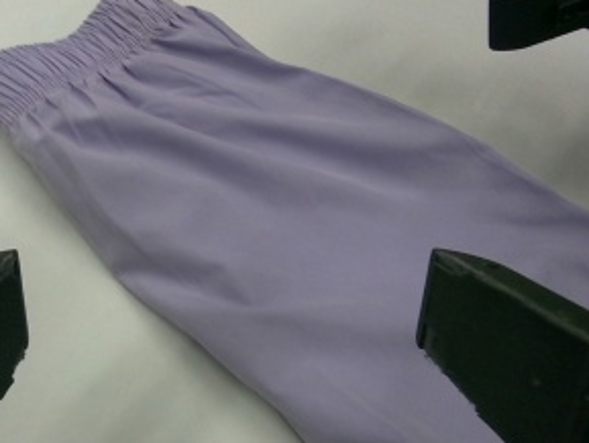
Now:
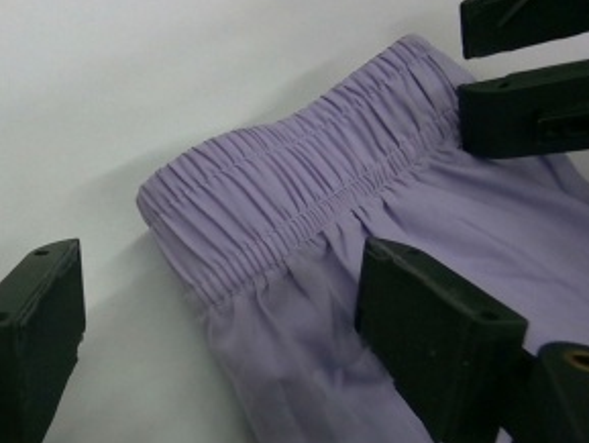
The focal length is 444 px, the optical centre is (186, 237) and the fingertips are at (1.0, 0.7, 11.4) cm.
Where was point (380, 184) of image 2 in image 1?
[121, 56]
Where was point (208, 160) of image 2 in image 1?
[1, 59]
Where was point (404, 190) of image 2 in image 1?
[136, 57]
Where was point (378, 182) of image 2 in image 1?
[119, 56]
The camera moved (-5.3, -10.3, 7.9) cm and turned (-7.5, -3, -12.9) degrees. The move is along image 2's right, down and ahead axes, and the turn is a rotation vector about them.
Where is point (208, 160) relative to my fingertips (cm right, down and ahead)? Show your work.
In image 1: (1, 59)
Lens distortion: small
Without the rotation = (1, 59) rotated by (7.5, 3, 12.9) degrees = (69, -45)
Parallax in y = -45 - 160 = -205 px
Pixels from centre = -45 - 237 = -282 px
Depth = (focal length · move down - pixels from centre · move ahead) / parallax = (444 · (-10.3) - (-282) · 7.9) / (-205) = (-4573.2 - (-2227.8)) / (-205) = -2345.4 / (-205) = 11.4 cm
Right of the camera = (x - centre x) · depth / focal length = (208 - 186) · 11.4 / 444 = 0.6 cm
Down from the camera = (y - centre y) · depth / focal length = (160 - 237) · 11.4 / 444 = -2.0 cm
From the fingertips = (right, down, depth) - fingertips = (0.6, -2.0, 11.4) - (1.0, 0.7, 11.4) = (-0.4, -2.7, 0.0) cm
Would the fingertips close on that exact spot? no
